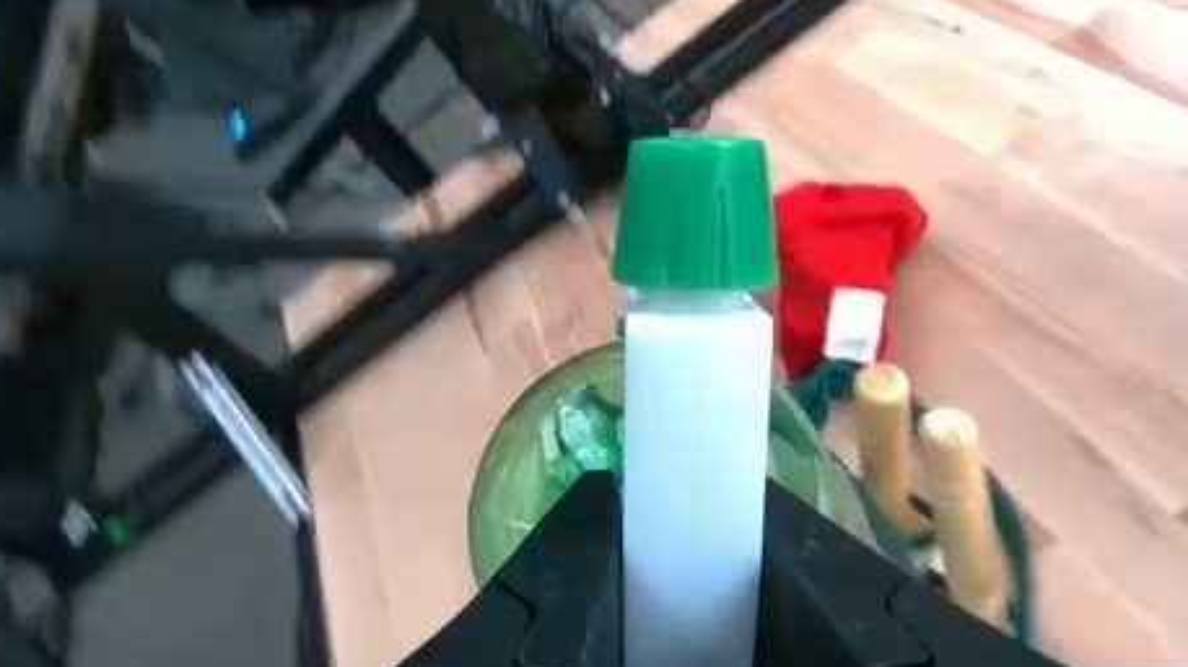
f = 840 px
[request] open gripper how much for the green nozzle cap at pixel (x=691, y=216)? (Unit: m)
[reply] ~0.015 m
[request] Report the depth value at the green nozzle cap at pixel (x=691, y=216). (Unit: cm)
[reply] ~7.8 cm
